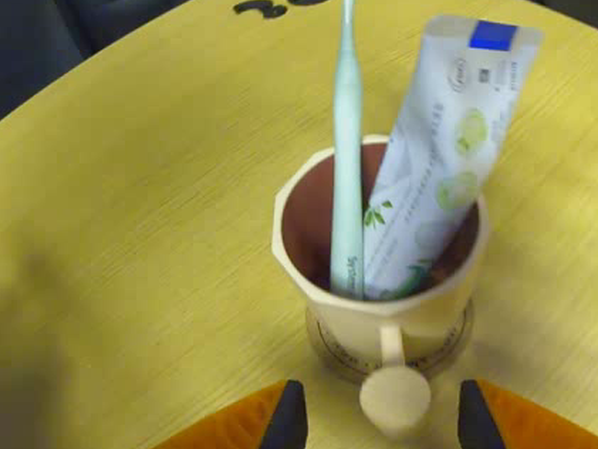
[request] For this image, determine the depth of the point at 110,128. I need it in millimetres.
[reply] I'd say 412 millimetres.
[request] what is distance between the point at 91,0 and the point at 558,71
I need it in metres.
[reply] The distance is about 0.880 metres.
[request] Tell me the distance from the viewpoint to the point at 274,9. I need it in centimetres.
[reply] About 47.1 centimetres from the camera.
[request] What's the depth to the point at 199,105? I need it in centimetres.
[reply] It's 39.6 centimetres away.
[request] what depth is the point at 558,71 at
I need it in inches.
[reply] Somewhere near 12.2 inches.
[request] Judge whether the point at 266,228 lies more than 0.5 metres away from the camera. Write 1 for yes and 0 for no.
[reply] 0
